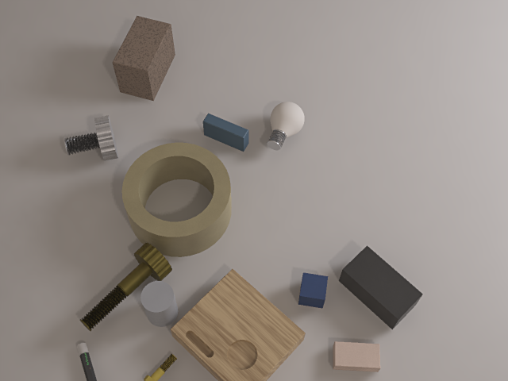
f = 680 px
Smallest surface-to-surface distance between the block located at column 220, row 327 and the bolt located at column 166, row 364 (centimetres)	1.3
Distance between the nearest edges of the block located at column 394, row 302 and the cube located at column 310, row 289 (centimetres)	1.4
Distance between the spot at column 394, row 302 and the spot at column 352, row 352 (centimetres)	6.1
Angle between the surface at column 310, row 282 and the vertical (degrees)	90
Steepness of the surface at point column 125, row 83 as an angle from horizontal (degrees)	90
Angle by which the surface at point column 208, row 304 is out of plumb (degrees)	90
